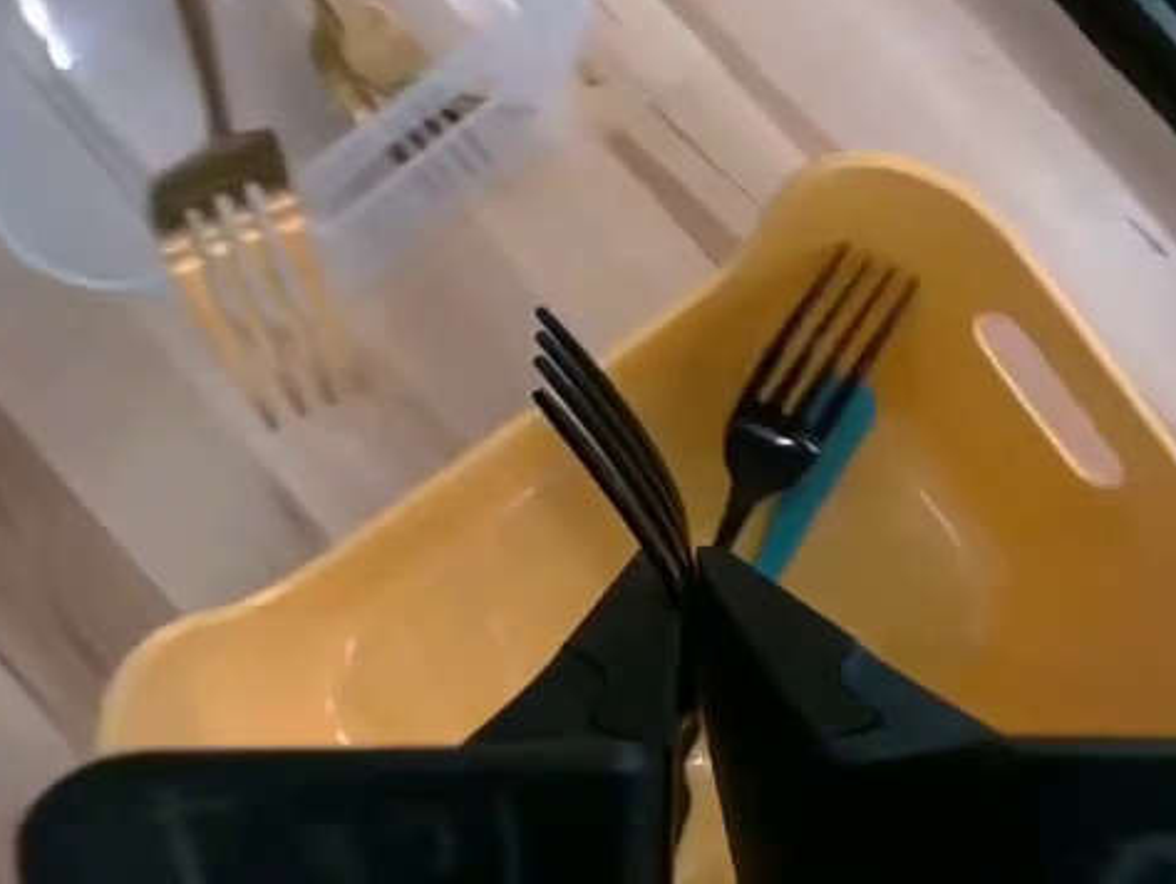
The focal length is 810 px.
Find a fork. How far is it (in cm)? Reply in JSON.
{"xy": [787, 413], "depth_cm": 20.7}
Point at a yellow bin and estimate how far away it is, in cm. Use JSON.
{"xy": [1025, 557], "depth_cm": 20.0}
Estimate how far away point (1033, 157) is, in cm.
24.7
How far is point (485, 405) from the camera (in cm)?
23.0
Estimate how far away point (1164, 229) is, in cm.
24.8
